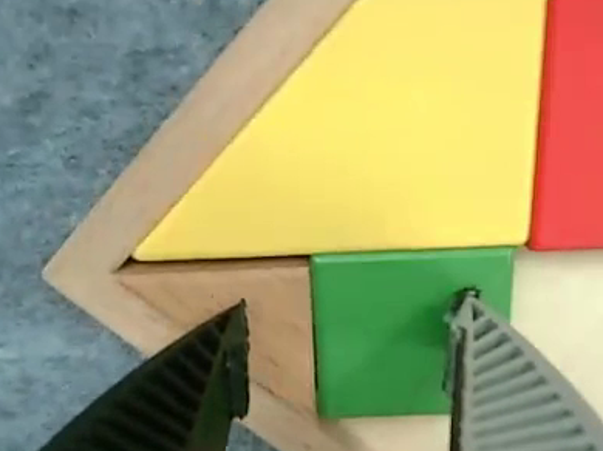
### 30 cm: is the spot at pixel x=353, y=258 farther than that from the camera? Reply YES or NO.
NO.

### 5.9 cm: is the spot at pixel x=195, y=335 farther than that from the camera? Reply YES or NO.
YES.

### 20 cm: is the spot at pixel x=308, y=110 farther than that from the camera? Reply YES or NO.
NO.

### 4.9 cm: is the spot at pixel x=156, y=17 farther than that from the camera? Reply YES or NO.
YES.

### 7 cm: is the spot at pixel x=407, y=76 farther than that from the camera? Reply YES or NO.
YES.

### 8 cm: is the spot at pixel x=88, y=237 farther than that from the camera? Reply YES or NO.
YES.

